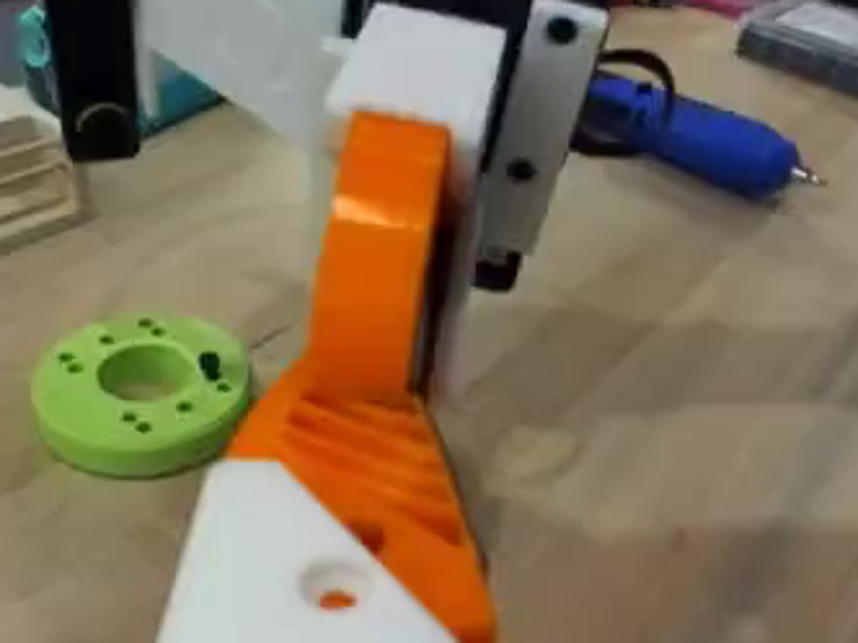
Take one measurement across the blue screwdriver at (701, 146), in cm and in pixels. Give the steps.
True span ~ 4.4 cm
Edges: (692, 171), (716, 108)
Span in the image = sqrt((716 - 692)**2 + (171 - 108)**2) = 67 px
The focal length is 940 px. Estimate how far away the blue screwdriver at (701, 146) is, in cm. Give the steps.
Depth = focal length * true span / span in the image = 940 * 4.4 / 67 = 61.7 cm
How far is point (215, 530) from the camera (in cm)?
13.9
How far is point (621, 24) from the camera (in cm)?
88.6
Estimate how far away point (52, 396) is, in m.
0.378
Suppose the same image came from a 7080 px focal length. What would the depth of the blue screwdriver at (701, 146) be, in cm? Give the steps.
Depth = focal length * true span / span in the image = 7080 * 4.4 / 67 = 465.0 cm
